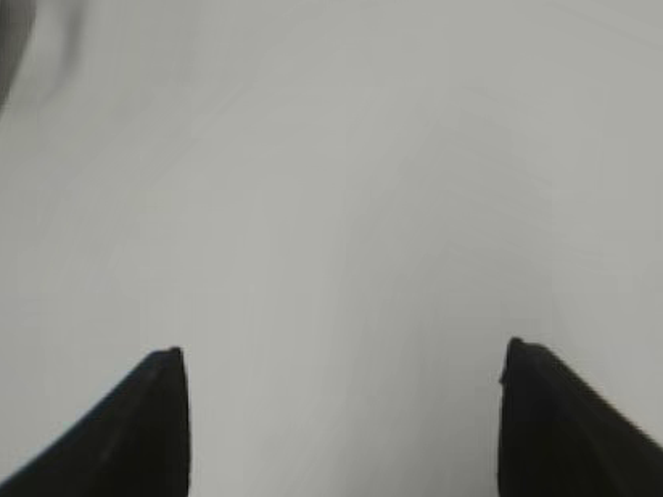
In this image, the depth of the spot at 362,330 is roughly 0.377 metres.
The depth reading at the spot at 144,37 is 0.501 metres.
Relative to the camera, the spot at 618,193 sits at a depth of 0.409 metres.
